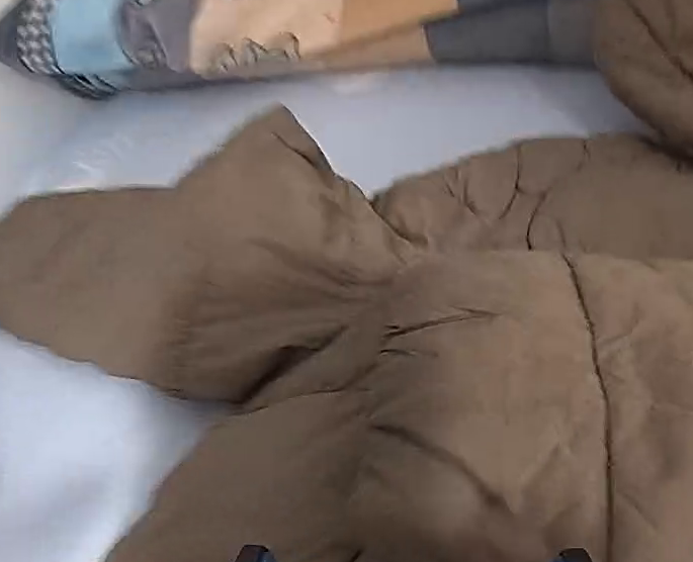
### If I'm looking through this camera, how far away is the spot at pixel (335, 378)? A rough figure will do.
about 10 in

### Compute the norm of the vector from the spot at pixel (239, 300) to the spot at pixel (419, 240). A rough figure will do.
about 4 in

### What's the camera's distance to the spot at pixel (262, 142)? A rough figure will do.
about 14 in

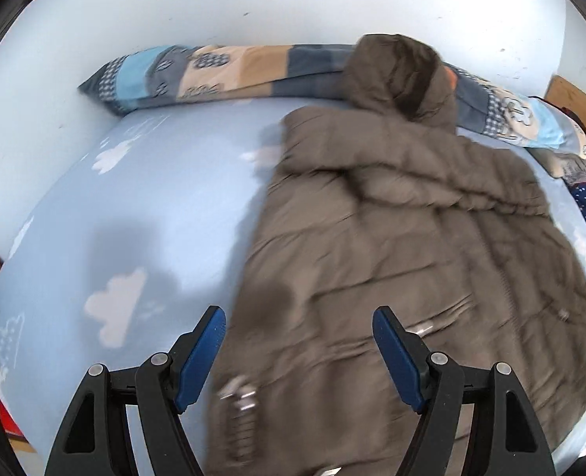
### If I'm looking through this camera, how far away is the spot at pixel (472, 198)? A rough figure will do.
about 9 in

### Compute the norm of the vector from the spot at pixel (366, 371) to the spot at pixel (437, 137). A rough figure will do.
about 12 in

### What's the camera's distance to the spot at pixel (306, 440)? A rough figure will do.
about 4 in

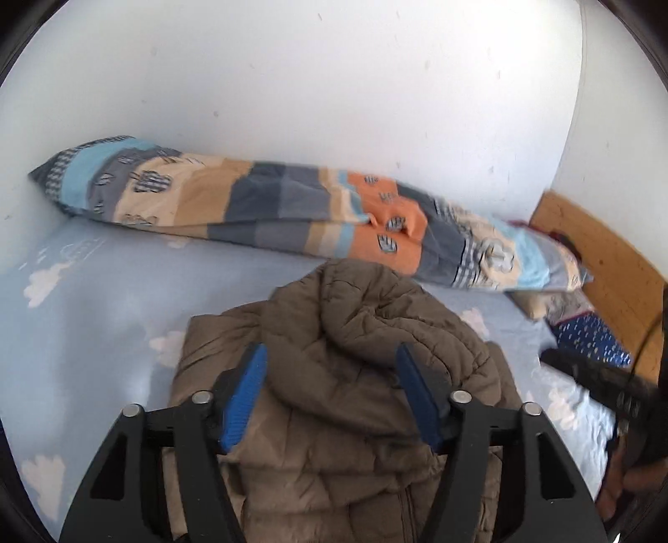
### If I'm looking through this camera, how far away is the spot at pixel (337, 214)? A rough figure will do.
about 22 in

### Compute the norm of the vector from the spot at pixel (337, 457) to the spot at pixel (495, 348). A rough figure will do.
about 13 in

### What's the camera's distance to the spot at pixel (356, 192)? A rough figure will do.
about 25 in

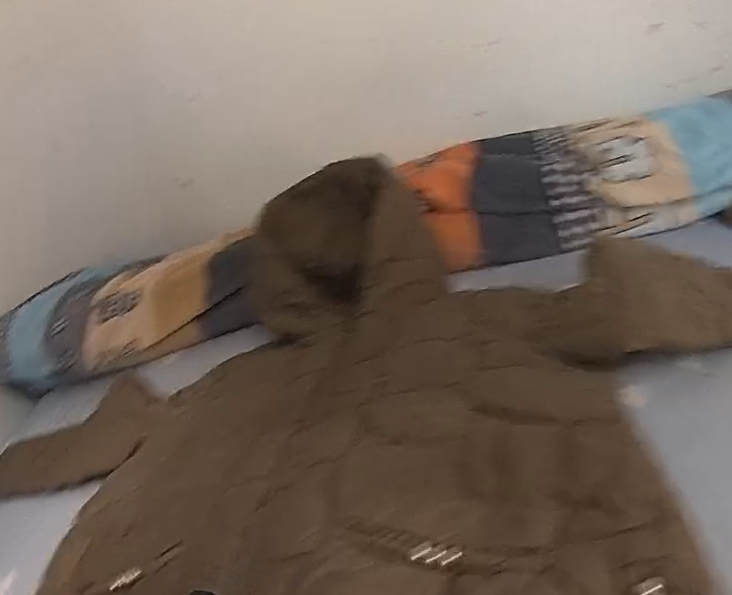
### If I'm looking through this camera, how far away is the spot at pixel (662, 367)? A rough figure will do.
about 17 in

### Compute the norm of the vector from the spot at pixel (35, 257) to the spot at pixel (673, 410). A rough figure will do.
about 42 in

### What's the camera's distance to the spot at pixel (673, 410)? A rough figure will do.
about 15 in

